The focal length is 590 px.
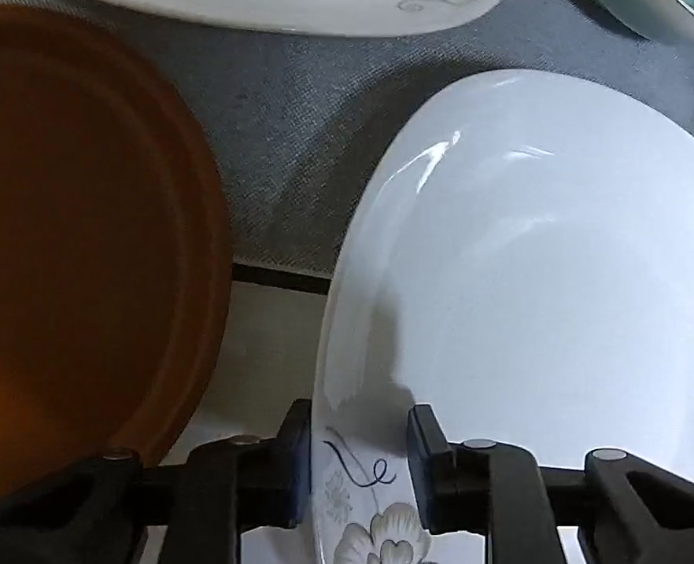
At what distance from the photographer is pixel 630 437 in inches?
7.41

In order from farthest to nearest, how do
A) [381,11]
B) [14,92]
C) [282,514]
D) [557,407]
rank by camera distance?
1. [557,407]
2. [381,11]
3. [14,92]
4. [282,514]

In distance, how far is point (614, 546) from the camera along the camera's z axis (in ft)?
0.24

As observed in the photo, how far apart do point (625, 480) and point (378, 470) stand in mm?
72

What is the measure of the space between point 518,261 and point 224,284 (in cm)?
8.8

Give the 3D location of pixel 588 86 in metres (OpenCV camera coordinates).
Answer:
(0.075, -0.061, 0.167)

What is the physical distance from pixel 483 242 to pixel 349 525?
0.09 meters

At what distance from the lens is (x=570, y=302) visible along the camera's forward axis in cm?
18.0

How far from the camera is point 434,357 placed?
0.533ft

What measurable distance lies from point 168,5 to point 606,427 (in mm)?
187

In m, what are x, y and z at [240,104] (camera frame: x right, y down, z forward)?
(-0.029, -0.048, 0.153)

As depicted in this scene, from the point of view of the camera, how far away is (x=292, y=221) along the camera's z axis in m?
0.16

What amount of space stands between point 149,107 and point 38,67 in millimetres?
34

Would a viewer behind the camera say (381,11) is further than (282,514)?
Yes

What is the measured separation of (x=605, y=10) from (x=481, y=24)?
68 millimetres

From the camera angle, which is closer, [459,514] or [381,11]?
[459,514]

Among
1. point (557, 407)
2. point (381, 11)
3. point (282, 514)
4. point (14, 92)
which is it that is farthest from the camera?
point (557, 407)

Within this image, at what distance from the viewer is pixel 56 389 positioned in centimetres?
13.0

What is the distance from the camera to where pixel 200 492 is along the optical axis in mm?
83

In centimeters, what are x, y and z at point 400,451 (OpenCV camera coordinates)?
(1.4, 4.4, 14.9)

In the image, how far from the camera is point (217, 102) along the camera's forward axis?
151 mm

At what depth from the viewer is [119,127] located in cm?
14.0

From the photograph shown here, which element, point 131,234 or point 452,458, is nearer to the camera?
point 452,458
